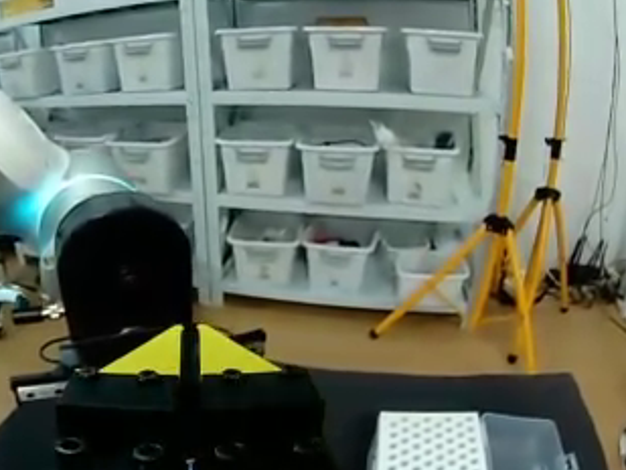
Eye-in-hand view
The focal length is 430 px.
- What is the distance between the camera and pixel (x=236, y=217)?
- It's roughly 1.98 m from the lens.
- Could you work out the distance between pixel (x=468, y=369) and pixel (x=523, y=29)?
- I'd say 1.23 m.
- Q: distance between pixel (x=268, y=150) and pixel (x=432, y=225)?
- Around 0.87 m.
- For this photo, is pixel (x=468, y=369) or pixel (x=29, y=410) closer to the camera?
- I'd say pixel (x=29, y=410).
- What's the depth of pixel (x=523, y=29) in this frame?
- Approximately 1.20 m.
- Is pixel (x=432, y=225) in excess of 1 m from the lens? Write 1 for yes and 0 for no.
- 1
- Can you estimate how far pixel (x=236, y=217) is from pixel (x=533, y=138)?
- I get 1.51 m.
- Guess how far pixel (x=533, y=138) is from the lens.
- I'd estimate 1.87 m.
